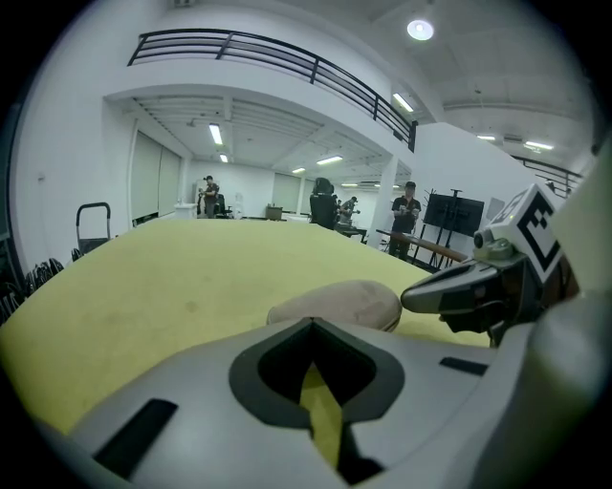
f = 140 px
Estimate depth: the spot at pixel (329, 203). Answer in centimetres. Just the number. 158.4
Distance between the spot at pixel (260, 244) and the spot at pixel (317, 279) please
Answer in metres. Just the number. 0.244
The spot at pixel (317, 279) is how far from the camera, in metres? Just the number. 0.288
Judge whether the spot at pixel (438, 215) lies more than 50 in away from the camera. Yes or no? yes
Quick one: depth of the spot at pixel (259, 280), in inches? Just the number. 9.9
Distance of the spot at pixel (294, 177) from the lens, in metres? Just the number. 5.608
